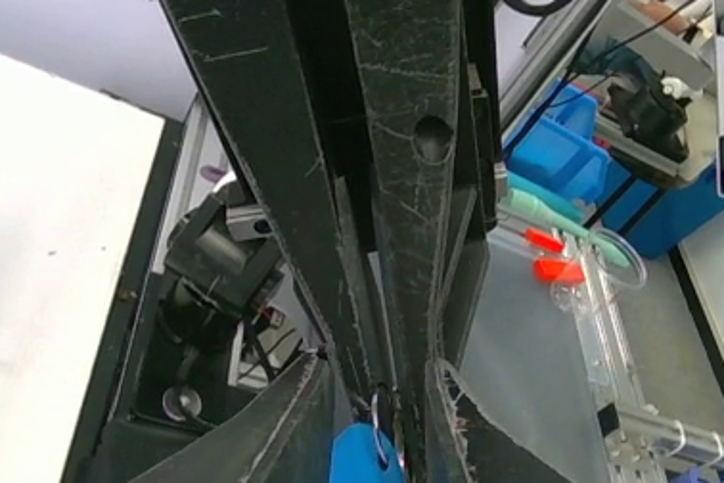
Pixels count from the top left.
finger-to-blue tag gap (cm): 2.3
